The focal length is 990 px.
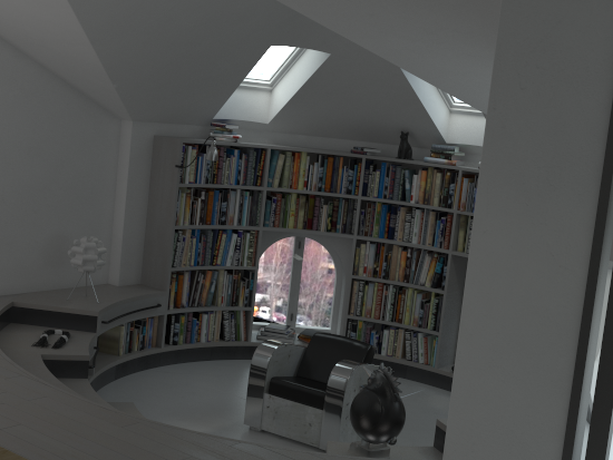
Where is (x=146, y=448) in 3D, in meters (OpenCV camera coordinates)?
(-0.81, 1.10, 4.97)

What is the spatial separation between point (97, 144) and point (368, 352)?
2968 mm

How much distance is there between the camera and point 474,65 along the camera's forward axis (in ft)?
16.7

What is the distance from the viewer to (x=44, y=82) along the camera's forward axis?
7.91m

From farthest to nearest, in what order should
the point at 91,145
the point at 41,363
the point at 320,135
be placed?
the point at 320,135
the point at 91,145
the point at 41,363

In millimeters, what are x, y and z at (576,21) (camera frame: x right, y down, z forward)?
(1062, -820, 3896)

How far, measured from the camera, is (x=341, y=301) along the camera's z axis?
9.92 m

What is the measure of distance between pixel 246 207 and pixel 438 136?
6.26 ft

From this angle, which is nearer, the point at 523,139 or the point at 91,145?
the point at 523,139

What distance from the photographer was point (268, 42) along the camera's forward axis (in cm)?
801

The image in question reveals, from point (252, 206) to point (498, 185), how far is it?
210 inches

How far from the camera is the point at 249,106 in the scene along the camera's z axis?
925 centimetres

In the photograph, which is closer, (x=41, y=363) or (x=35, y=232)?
(x=41, y=363)

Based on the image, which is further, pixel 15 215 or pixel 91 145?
pixel 91 145

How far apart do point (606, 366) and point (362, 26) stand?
2179 millimetres

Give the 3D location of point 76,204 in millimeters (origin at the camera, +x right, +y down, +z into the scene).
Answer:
(-1967, -219, 8395)

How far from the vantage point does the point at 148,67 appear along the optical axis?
7.65 meters

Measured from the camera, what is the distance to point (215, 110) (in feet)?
29.4

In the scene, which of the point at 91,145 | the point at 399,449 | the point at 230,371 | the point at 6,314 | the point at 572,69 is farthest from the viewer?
the point at 230,371

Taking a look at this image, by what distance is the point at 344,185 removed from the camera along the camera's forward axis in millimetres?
9405

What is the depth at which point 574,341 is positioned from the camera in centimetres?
396

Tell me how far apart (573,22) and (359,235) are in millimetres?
5653

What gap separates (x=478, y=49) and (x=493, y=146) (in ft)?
3.13
